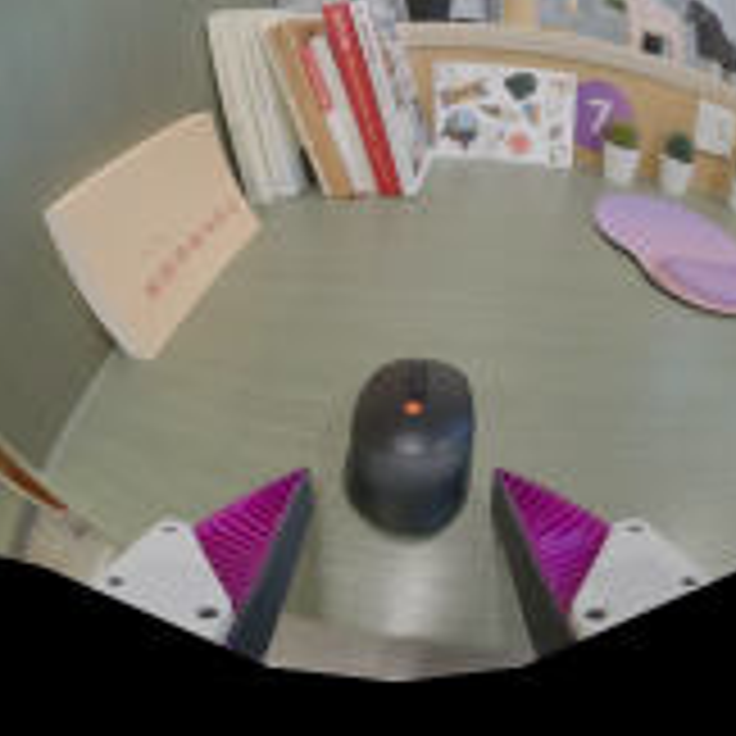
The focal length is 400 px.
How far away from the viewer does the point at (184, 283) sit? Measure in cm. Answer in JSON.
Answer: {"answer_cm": 32.8}
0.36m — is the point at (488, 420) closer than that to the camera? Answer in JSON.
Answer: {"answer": true}
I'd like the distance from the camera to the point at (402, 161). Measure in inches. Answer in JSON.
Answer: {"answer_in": 15.9}
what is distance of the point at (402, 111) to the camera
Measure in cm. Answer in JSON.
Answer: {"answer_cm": 38.9}
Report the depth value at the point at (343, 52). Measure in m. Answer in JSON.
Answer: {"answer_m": 0.318}
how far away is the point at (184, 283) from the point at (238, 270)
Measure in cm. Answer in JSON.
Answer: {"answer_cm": 6.1}
